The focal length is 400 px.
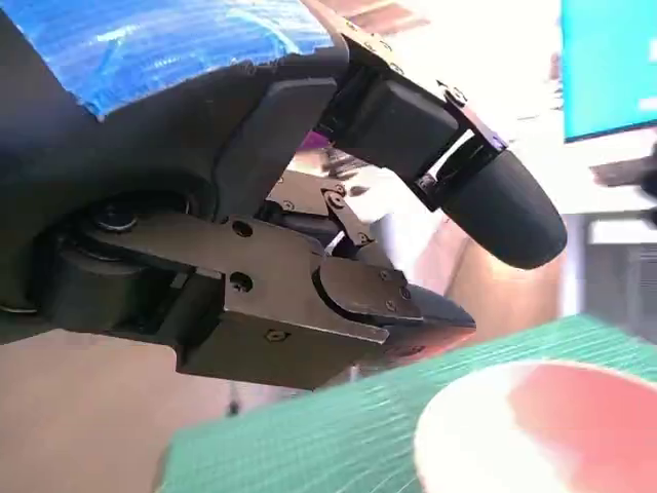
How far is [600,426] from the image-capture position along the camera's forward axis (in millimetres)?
328

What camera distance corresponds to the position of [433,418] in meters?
0.31

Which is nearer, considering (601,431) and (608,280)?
(601,431)

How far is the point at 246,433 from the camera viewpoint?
468mm

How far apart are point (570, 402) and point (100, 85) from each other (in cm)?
40.8

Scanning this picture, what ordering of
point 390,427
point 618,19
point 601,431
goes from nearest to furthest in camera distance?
point 601,431 → point 390,427 → point 618,19

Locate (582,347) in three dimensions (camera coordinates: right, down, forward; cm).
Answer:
(31.9, 12.3, 49.8)

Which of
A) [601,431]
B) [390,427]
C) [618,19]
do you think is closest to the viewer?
[601,431]

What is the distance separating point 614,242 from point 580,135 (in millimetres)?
293

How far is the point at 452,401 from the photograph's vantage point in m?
0.34

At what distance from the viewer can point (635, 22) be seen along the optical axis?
0.93 m

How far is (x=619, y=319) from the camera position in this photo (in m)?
1.18

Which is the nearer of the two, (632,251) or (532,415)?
(532,415)

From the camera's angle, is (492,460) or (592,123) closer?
(492,460)

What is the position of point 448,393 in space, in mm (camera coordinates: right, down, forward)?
(101, 121, 335)

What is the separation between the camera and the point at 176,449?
0.45 meters

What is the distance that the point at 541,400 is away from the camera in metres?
0.35

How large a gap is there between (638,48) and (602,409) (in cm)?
99.1

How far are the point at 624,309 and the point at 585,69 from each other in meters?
0.69

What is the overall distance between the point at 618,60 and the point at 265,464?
115.5 cm

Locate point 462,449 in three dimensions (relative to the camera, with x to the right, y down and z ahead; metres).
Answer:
(0.110, 0.162, 0.324)

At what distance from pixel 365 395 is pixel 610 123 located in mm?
956

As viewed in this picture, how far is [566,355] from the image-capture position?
0.49m
